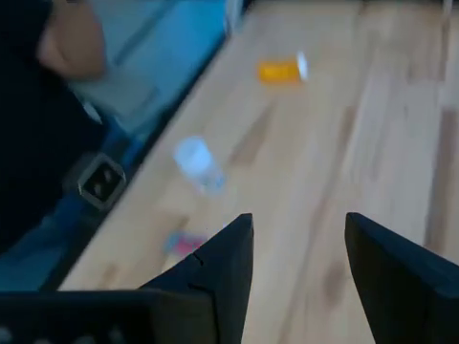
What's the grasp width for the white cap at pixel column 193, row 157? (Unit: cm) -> Around 3.1 centimetres across.
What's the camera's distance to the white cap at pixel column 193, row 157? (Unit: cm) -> Approximately 28.6 centimetres.
